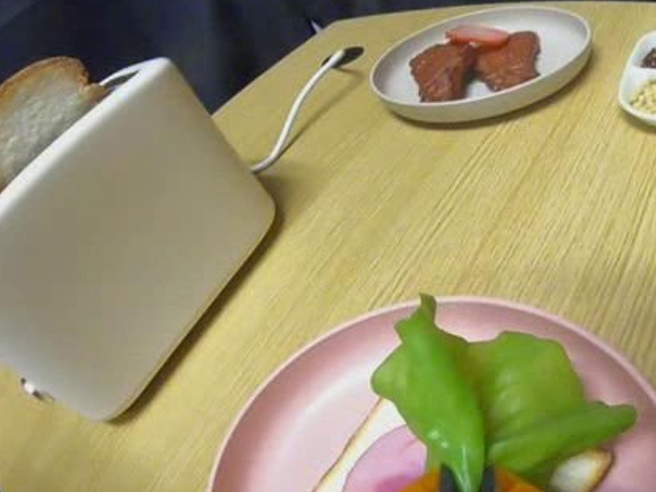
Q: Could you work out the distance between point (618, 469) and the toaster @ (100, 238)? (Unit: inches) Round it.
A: 11 in
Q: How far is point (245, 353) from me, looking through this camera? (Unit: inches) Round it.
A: 12 in
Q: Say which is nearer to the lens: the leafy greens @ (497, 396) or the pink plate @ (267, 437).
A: the leafy greens
